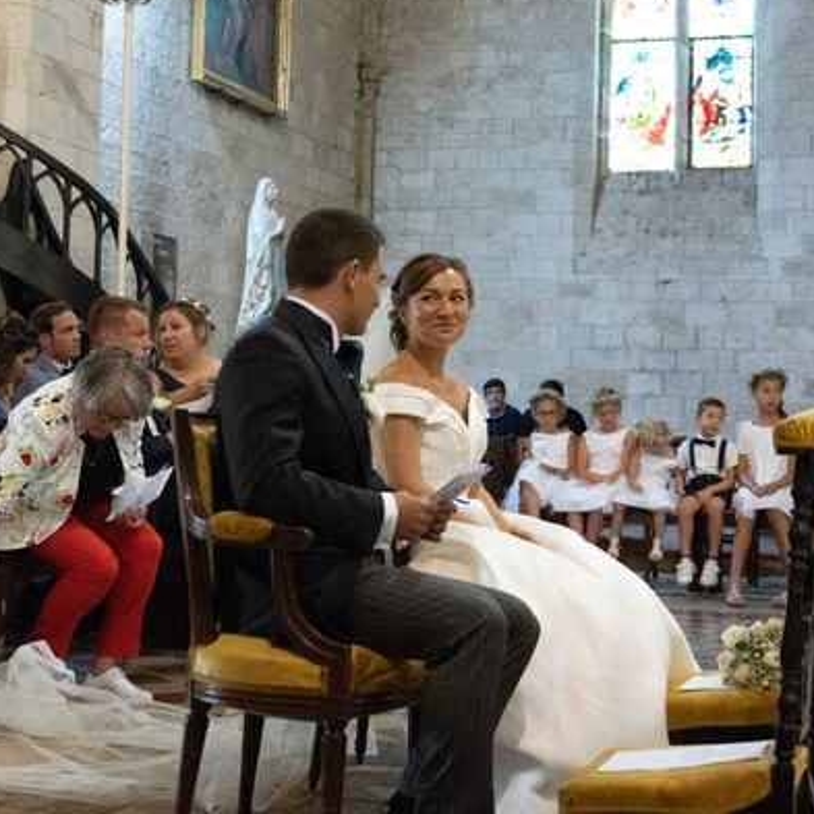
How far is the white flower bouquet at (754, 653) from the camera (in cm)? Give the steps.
Edge pixels: (756, 619), (756, 689)
Physical size ≈ 13.6 cm
Apparent size = 689 - 619 = 70 px
Focal length ≈ 1600 px
Distance from the camera = focal length * physical size / apparent size = 1600 * 13.6 / 70 = 310.9 cm
